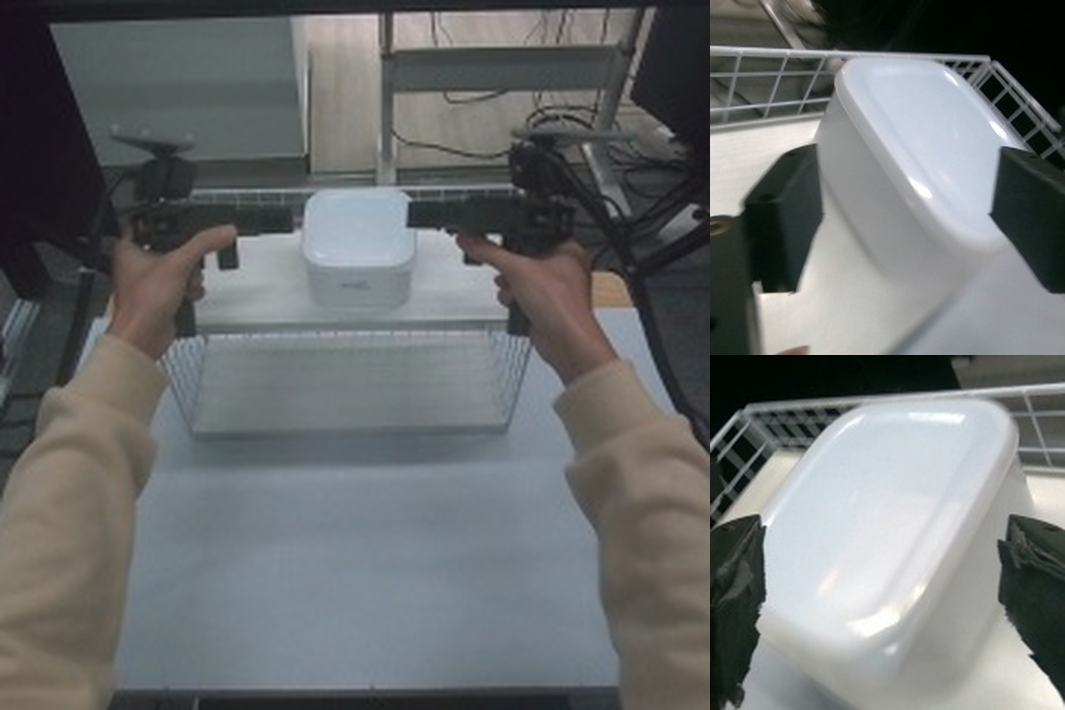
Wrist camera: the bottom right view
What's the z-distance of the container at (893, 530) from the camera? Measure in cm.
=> Around 30.8 centimeters
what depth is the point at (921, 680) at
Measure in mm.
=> Around 392 millimeters
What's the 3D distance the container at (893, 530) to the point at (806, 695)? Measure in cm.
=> Around 25.5 centimeters
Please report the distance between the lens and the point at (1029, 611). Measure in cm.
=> Around 9.5 centimeters
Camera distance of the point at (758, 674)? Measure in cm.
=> Around 51.0 centimeters
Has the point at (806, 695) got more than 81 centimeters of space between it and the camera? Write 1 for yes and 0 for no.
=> 0
